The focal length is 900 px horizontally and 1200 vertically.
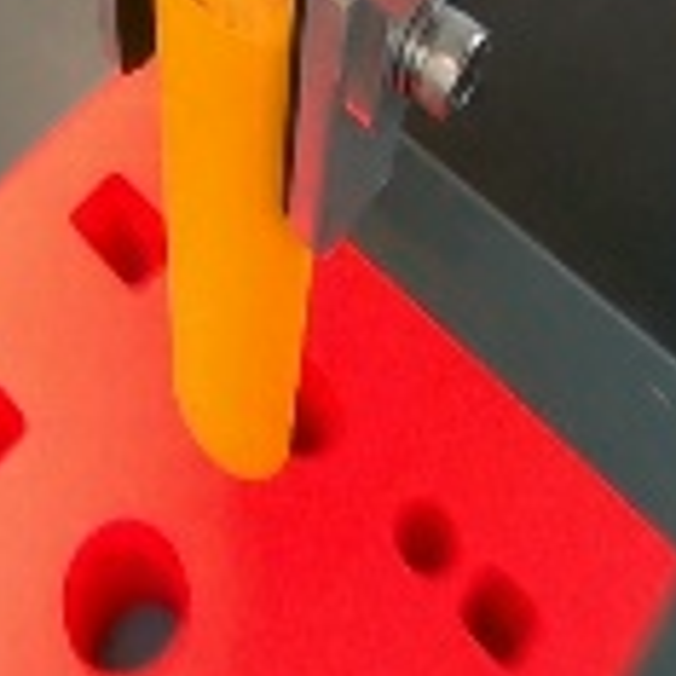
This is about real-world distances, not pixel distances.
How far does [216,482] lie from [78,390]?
0.164 feet

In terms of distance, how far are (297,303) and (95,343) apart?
135 millimetres

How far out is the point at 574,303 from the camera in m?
0.362

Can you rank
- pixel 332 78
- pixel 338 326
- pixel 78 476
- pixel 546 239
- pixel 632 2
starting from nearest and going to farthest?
1. pixel 332 78
2. pixel 78 476
3. pixel 338 326
4. pixel 632 2
5. pixel 546 239

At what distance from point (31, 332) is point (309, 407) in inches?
3.64

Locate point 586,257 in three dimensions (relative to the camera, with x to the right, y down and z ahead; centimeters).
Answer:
(9.3, -2.4, 36.3)

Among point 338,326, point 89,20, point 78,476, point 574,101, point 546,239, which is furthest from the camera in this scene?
point 89,20

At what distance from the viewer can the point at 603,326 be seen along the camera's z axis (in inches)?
14.15

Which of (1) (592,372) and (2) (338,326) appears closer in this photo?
(2) (338,326)

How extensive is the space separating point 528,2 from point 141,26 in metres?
0.225

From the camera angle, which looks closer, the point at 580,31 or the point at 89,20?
the point at 580,31

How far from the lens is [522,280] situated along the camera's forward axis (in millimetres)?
366

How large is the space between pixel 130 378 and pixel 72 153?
0.076 metres

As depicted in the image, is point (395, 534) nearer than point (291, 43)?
No

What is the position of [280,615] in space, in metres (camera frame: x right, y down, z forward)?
(-0.016, 0.057, 0.252)

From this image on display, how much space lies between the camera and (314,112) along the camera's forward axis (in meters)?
0.121

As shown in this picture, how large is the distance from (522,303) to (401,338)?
8.5cm

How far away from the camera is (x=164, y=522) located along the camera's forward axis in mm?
260

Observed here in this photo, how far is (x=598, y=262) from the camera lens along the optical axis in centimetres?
36.1

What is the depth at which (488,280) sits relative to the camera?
1.196 feet

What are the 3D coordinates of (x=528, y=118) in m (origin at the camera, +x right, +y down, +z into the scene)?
(0.071, -0.063, 0.356)

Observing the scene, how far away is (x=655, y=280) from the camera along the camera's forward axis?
35.0 centimetres

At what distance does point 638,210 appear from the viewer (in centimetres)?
34.4
